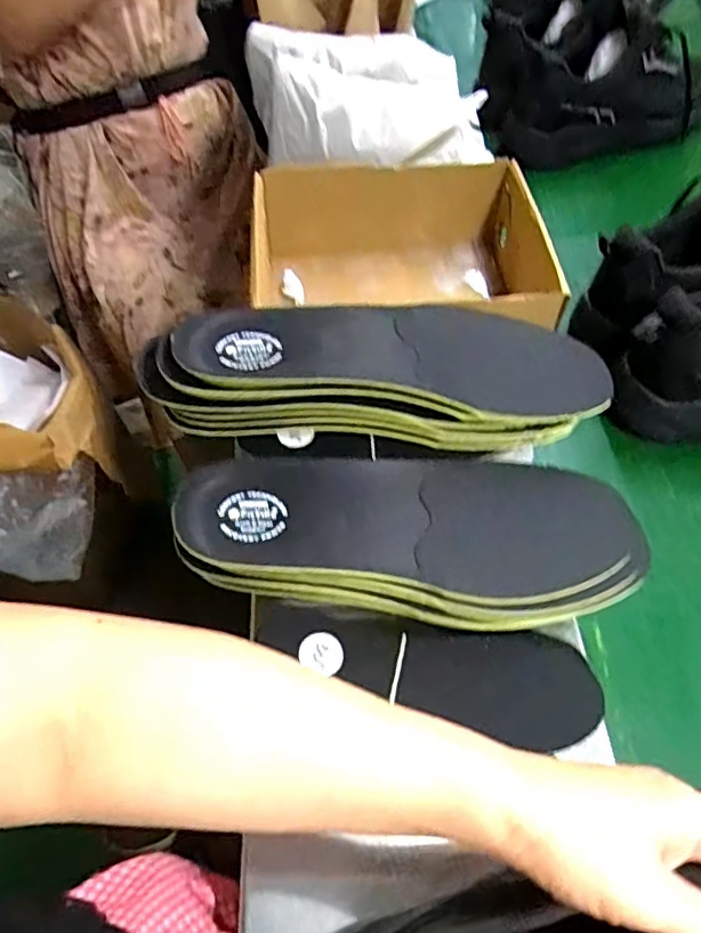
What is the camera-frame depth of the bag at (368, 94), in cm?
69.0
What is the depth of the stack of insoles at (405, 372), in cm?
45.7
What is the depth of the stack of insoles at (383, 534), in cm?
41.6
